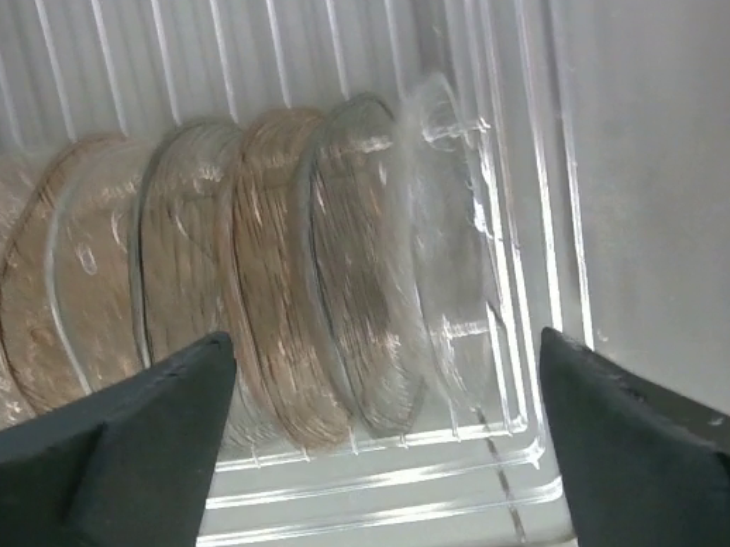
Q: Estimate the distance from the camera to point x=475, y=386. I need it in inches. Just the number.
A: 13.3
Q: Which object lies further away from the lens, point x=247, y=260 or point x=446, y=4?
A: point x=446, y=4
Q: i need the depth for point x=679, y=85
I need it in inches. Just the number.
A: 11.8
Q: depth check: point x=337, y=429 beyond point x=539, y=44? (yes/no)
A: No.
Q: What is the true 3D distance from point x=539, y=44 to point x=475, y=386, in inches? Just the number.
A: 8.0
Q: depth of point x=245, y=341
I need it in inches. Just the number.
A: 7.6
